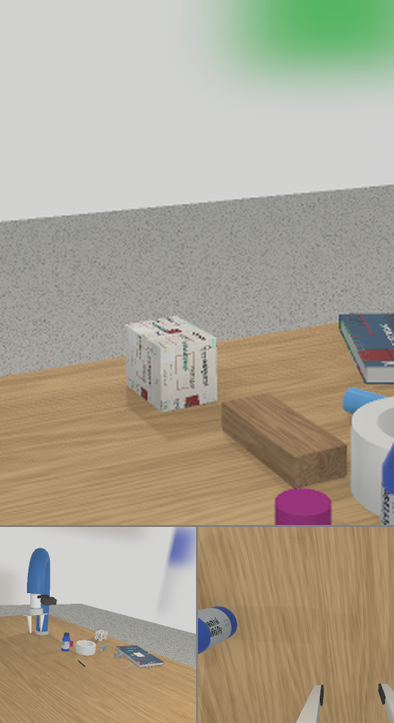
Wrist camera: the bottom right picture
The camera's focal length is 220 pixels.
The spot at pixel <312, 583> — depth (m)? About 0.267 m
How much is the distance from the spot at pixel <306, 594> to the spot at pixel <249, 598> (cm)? About 7.2 cm
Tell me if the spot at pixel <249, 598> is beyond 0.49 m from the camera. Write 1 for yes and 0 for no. 0
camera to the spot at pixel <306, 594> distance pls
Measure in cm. About 27.1 cm
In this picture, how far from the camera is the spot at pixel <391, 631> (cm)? About 25.8 cm
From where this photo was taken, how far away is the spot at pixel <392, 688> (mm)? About 274 mm
